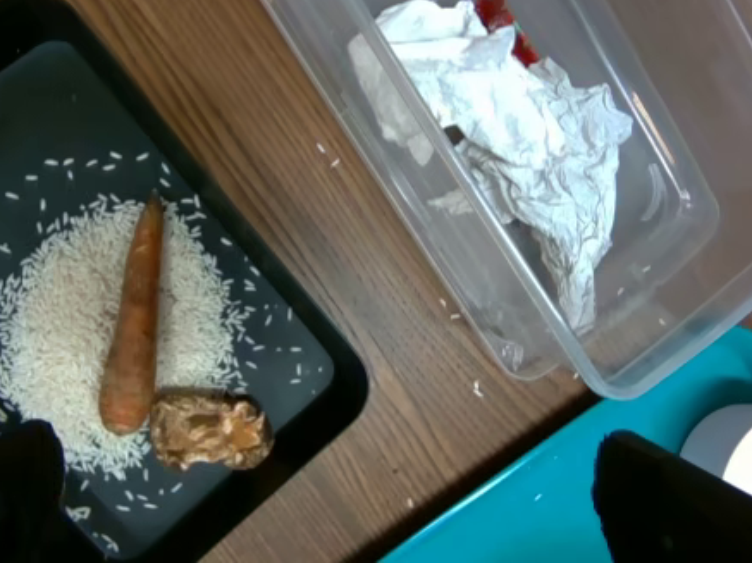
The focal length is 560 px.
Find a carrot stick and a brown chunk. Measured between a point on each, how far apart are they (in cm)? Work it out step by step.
Carrot stick: at (131, 331), depth ≈ 28.4 cm
Brown chunk: at (210, 431), depth ≈ 29.7 cm
Gap in the image plane ≈ 6.7 cm
Depth gap = 29.7 - 28.4 = 1.3 cm
Distance = √(gap in the image plane² + depth gap²) = √(6.7² + 1.3²) = 6.8 cm
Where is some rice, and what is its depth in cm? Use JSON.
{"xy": [55, 340], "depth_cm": 29.9}
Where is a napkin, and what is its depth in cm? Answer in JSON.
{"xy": [518, 116], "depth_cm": 29.9}
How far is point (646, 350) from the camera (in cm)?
27.4
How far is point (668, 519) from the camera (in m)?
0.076
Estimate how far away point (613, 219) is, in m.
0.366
